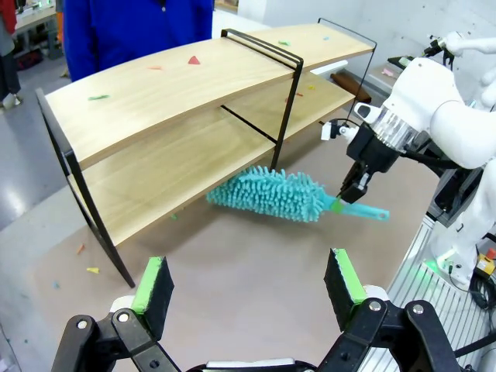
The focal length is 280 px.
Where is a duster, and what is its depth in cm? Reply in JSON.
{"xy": [271, 194], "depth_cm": 58.3}
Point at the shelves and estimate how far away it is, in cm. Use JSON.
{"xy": [154, 93], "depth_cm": 37.7}
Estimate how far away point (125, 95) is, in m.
0.37
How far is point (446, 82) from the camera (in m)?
0.36
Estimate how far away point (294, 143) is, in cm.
87.9
